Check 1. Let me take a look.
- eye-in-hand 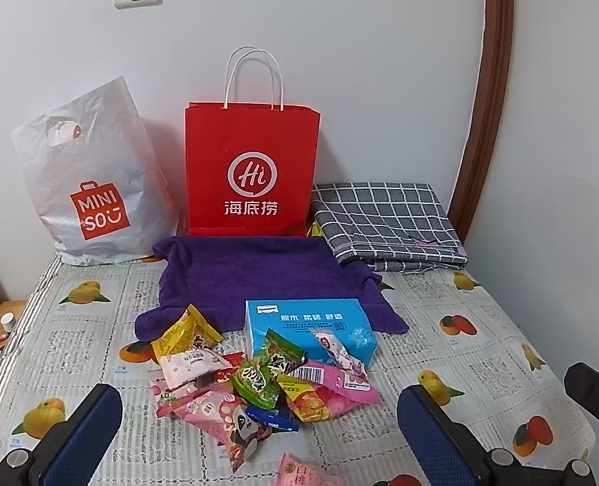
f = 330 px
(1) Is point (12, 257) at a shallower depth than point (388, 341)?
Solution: no
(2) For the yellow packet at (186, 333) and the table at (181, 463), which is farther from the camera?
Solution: The yellow packet, by depth.
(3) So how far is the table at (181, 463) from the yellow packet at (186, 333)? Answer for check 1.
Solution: About 6.1 inches apart.
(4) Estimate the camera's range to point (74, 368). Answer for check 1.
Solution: Estimated at 12.9 inches.
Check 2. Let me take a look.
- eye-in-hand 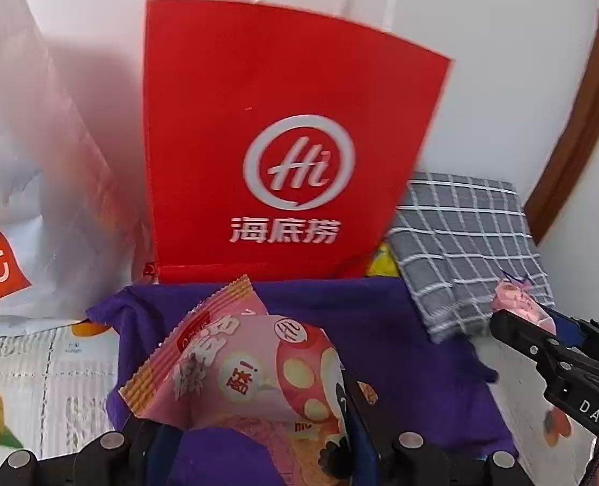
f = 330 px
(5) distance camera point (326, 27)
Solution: It's roughly 7.2 inches from the lens.
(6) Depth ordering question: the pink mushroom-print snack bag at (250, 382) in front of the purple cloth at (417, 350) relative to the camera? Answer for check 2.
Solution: yes
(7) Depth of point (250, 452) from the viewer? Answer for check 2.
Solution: It's about 8.2 inches away.
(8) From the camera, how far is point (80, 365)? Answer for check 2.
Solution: Somewhere near 8.9 inches.
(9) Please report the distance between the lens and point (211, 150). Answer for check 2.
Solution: The depth is 8.6 inches.
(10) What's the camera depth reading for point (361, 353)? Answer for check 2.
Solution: It's about 12.0 inches away.
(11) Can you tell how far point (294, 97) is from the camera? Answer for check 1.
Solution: 24.9 inches from the camera.
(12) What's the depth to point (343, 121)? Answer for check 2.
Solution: It's roughly 9.1 inches from the lens.
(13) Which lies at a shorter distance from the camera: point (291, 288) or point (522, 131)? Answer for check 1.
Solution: Point (291, 288) sits closer.
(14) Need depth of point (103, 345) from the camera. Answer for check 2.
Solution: It's 9.8 inches away.
